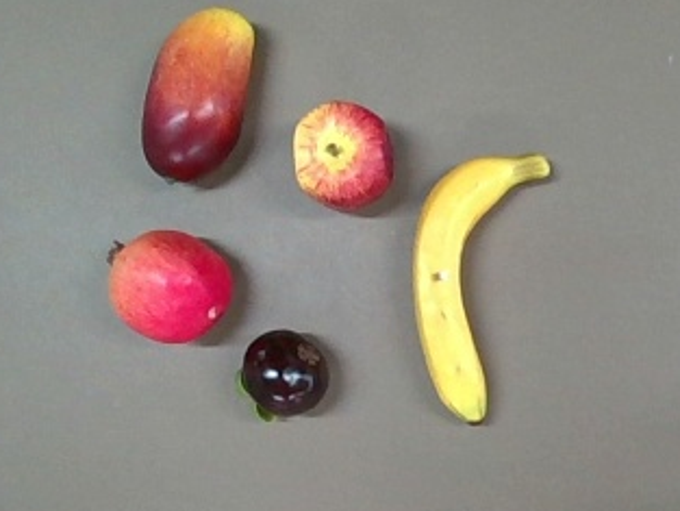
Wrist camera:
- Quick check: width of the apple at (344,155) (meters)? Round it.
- 0.06 m.
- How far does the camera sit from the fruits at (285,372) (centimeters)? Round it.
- 57 cm.
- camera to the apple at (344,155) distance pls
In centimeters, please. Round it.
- 55 cm.
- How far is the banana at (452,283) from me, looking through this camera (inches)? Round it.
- 23 in.
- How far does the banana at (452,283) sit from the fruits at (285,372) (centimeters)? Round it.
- 13 cm.
